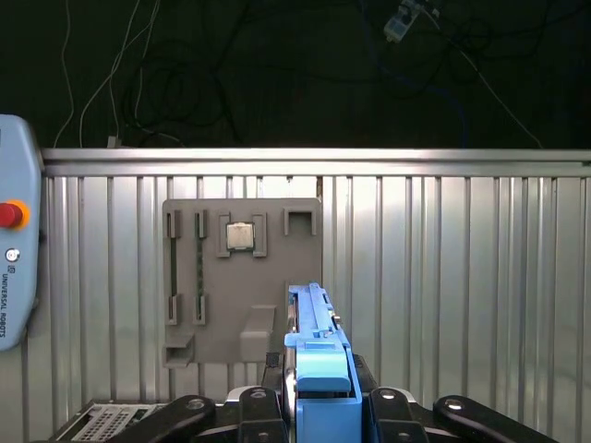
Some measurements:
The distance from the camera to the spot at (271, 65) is 1.28 metres.
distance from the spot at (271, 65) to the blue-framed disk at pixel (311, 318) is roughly 1.27 metres
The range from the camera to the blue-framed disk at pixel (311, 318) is 0.18 metres.
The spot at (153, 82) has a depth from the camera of 1.28 metres.
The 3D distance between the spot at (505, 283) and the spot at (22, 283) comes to 0.62 metres.
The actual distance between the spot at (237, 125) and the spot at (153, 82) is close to 0.33 metres.
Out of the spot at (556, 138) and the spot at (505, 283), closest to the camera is the spot at (505, 283).
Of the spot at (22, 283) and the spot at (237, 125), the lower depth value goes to the spot at (22, 283).
